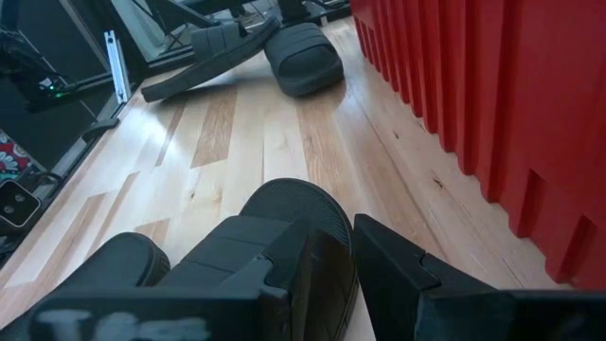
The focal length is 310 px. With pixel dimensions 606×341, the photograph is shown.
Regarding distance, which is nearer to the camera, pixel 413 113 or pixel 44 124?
pixel 413 113

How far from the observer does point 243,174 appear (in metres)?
0.326

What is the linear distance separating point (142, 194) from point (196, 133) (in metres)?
0.117

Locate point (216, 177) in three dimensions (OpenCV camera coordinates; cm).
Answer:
(-9.5, 0.6, 33.4)

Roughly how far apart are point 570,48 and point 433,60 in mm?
130

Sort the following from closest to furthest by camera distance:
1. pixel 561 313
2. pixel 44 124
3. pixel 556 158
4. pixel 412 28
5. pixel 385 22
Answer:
pixel 561 313, pixel 556 158, pixel 412 28, pixel 385 22, pixel 44 124

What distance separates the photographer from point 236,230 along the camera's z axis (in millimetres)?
188

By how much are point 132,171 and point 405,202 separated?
332 millimetres

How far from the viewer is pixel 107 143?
47.0cm

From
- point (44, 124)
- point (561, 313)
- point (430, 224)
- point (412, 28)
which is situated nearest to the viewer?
point (561, 313)

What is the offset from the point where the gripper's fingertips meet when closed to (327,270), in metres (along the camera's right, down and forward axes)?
(0.002, 0.037, 0.062)

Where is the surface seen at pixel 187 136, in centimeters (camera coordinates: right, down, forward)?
(-16.1, -4.8, 42.1)

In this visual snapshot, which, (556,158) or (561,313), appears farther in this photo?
(556,158)

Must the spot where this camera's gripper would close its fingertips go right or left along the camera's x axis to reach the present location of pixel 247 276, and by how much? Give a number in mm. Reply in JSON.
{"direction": "left", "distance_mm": 22}

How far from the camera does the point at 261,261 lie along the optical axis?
6.9 centimetres

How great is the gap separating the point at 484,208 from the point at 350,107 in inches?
7.77

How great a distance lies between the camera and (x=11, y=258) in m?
0.315

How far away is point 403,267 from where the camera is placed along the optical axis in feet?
0.217

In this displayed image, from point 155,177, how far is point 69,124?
296.3cm

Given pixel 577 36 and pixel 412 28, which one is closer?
pixel 577 36

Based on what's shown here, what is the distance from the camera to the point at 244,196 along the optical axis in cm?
29.9

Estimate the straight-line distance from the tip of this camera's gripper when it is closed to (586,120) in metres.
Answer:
0.102

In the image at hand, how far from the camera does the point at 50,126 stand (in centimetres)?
247.0

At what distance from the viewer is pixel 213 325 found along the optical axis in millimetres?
36

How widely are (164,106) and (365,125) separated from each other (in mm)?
367

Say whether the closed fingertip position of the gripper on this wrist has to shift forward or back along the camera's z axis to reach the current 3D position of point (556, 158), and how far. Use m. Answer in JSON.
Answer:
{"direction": "forward", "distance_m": 0.028}

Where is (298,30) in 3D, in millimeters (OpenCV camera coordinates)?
(-8, -209, 453)
